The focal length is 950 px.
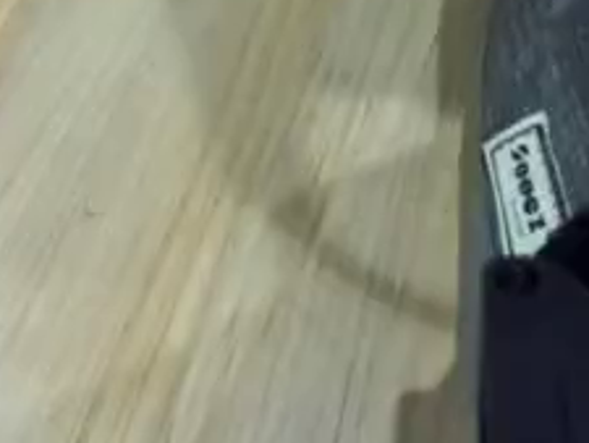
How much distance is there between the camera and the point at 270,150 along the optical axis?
27.7 centimetres

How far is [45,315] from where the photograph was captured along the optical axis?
10.32 inches

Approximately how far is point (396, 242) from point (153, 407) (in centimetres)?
7.5

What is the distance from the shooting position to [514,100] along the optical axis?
0.736ft

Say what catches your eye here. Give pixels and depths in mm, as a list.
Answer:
- small white label [524,187]: 219 mm

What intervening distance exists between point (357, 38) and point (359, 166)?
0.04 m

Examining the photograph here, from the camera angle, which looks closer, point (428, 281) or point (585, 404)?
point (585, 404)

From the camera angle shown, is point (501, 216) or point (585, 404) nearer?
point (585, 404)

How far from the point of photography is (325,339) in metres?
0.26

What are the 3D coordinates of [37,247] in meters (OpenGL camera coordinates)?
(-0.066, -0.006, -0.270)

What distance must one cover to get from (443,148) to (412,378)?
68 millimetres

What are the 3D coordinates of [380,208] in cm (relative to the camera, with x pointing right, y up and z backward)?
(2.5, 0.4, -26.9)

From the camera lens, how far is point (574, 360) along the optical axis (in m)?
0.12

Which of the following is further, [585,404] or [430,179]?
[430,179]

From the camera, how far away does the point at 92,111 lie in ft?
0.94

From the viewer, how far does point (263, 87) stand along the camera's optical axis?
28.6 cm

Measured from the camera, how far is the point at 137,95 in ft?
0.94
